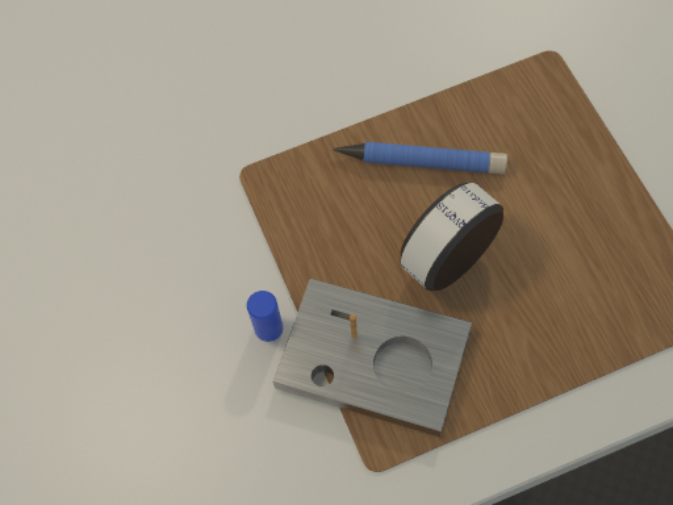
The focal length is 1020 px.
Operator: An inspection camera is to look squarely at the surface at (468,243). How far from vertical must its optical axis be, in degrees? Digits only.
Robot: 90
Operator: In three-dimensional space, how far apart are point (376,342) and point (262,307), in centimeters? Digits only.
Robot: 9
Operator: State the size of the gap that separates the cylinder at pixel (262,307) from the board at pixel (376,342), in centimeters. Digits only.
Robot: 1
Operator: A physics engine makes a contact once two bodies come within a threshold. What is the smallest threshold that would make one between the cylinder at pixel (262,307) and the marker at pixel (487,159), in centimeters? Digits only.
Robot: 15
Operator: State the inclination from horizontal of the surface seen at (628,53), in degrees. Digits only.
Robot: 0
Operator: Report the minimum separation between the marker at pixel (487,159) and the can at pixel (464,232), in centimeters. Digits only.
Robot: 4
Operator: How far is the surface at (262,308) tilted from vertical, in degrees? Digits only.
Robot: 89
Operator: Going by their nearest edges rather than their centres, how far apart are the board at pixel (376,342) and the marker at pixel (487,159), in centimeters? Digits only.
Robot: 12
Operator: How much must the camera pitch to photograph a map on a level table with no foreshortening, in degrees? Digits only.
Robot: 26
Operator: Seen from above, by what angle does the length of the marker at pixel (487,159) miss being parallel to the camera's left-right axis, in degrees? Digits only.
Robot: 7
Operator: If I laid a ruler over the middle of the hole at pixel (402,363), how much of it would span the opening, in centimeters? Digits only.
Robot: 4
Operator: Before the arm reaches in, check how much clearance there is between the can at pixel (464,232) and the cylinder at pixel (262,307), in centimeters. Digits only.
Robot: 10
